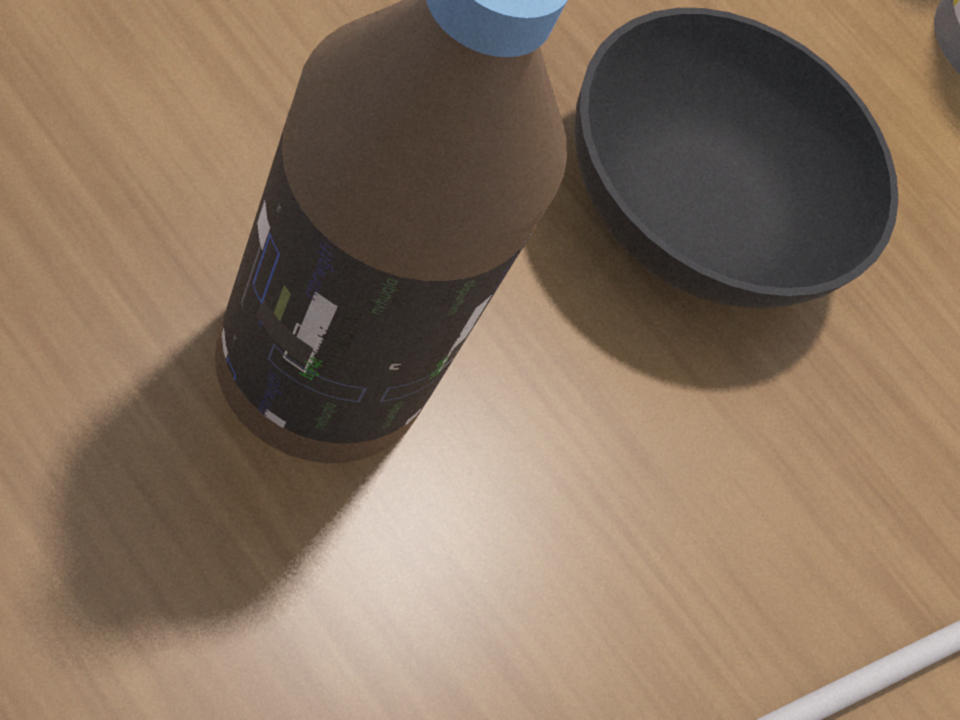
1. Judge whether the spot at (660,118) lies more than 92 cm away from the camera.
No
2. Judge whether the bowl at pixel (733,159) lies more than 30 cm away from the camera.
Yes
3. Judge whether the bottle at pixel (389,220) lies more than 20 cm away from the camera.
Yes
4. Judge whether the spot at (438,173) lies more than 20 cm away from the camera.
Yes
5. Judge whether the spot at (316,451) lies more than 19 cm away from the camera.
Yes
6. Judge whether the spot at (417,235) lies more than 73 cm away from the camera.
No
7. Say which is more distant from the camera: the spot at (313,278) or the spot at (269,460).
The spot at (269,460)
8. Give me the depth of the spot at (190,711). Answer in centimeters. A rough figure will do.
40 cm
